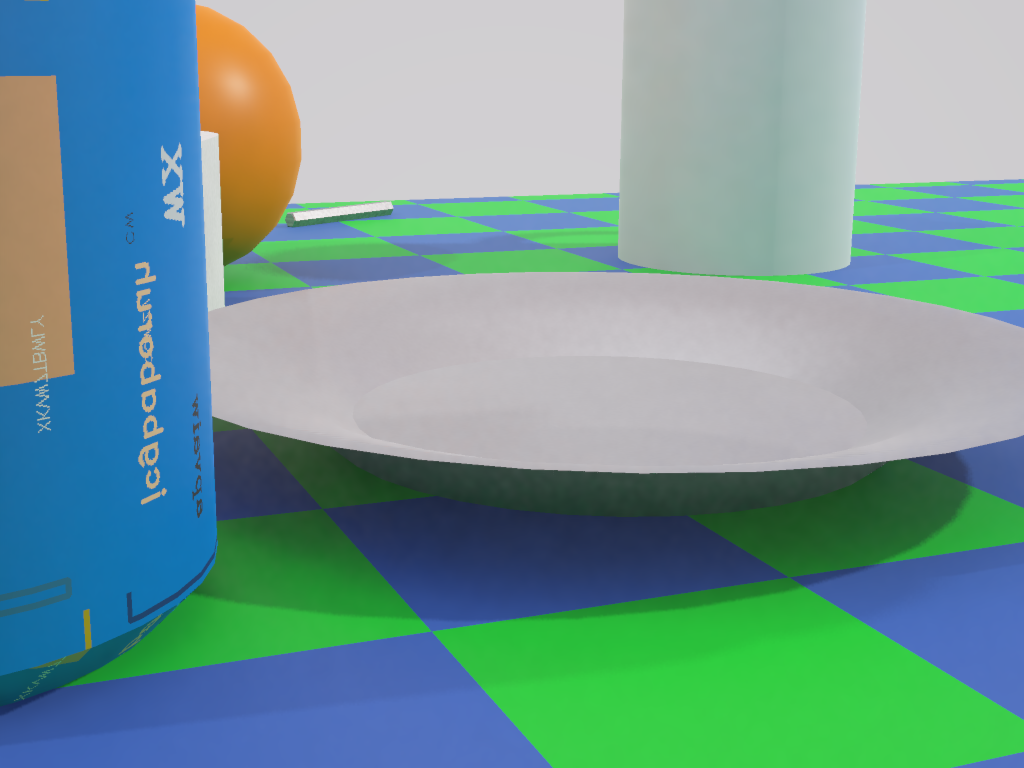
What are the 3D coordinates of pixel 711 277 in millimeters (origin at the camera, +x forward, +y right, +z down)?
(318, 44, -23)

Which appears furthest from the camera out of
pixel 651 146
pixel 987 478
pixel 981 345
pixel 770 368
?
pixel 651 146

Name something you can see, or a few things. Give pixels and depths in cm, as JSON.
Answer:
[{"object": "mug", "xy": [739, 135], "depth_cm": 41.5}]

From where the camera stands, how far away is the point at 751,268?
423 millimetres

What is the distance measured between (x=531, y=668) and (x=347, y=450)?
69 mm

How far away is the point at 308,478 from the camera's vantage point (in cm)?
22.3

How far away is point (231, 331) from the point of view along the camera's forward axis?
0.863 ft

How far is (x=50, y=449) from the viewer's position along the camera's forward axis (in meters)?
0.138

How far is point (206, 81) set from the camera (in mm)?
369

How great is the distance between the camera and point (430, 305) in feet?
0.988

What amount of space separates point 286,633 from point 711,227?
0.924ft

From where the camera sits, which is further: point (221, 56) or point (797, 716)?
point (221, 56)

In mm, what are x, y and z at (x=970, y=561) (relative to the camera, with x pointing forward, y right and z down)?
(189, 60, 23)

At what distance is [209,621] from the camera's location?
168mm

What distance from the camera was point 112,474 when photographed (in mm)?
145

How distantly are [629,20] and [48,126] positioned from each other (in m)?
0.323

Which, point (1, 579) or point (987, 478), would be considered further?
point (987, 478)

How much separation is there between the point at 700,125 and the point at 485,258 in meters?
0.081
